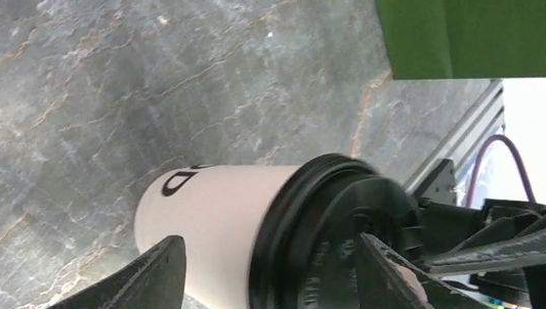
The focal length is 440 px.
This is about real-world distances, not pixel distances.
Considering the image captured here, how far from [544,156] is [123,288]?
0.716 m

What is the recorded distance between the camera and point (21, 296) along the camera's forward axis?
18.9cm

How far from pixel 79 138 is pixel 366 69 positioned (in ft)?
0.813

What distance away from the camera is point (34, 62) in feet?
0.619

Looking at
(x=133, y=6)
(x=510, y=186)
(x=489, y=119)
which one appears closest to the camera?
(x=133, y=6)

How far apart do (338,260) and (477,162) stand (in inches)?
19.02

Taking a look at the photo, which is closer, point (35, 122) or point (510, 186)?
point (35, 122)

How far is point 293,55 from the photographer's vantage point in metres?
0.309

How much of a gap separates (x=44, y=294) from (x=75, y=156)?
0.212 ft

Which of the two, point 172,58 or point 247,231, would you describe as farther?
point 172,58

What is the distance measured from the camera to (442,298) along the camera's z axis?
88mm

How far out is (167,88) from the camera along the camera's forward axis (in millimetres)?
237

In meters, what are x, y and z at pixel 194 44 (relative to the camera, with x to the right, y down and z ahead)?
(-0.043, -0.060, 0.248)

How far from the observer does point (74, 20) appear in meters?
0.200

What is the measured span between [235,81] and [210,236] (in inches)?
5.00

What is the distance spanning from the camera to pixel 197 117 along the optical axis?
25.3 centimetres

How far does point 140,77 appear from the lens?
22.5 cm

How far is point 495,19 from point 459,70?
0.050 metres

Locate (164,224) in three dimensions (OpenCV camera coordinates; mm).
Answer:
(-50, 32, 200)

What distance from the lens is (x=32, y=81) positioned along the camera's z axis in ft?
0.619

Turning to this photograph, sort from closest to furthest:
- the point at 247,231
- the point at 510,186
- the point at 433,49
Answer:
the point at 247,231 → the point at 433,49 → the point at 510,186

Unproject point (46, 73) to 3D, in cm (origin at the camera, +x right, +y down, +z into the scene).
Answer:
(-9.7, -3.5, 19.3)

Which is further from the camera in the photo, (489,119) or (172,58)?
(489,119)
